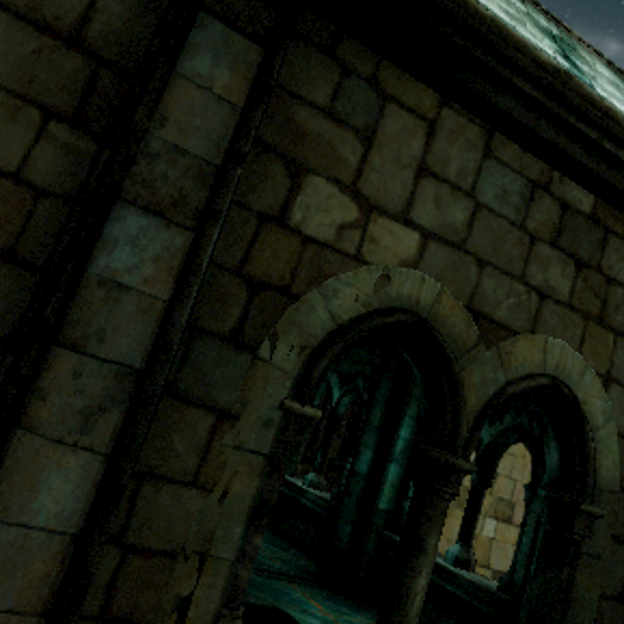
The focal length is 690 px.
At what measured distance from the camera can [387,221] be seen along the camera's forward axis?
11.4ft

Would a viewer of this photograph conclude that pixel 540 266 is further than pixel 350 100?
Yes

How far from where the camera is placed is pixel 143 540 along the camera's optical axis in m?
2.95

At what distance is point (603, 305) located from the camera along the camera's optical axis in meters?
4.25

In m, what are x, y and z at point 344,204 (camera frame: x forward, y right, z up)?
(3.34, 0.17, 0.54)

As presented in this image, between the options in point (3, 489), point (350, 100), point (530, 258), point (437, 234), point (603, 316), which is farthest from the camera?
point (603, 316)

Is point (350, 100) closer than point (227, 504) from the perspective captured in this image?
No

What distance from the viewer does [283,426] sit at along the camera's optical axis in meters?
3.26

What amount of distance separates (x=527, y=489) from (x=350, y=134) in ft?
20.4

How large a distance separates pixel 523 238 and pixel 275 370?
170 centimetres

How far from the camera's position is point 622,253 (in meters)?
4.33

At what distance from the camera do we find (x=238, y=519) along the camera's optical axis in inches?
124

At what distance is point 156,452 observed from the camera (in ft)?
9.72

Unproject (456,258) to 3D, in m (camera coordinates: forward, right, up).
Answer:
(3.69, 0.79, 0.30)

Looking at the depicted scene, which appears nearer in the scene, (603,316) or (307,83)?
(307,83)

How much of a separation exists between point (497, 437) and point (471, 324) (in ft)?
18.6

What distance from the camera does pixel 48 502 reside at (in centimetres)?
264

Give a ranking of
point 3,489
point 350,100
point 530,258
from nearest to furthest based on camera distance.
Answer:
point 3,489 < point 350,100 < point 530,258

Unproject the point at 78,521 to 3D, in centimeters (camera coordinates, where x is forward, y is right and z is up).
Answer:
(269, -85, -75)

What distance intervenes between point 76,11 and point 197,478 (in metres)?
2.00

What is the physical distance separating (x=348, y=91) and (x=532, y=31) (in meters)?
2.54

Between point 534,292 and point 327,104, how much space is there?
1661mm

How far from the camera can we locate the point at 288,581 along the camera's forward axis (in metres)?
9.69
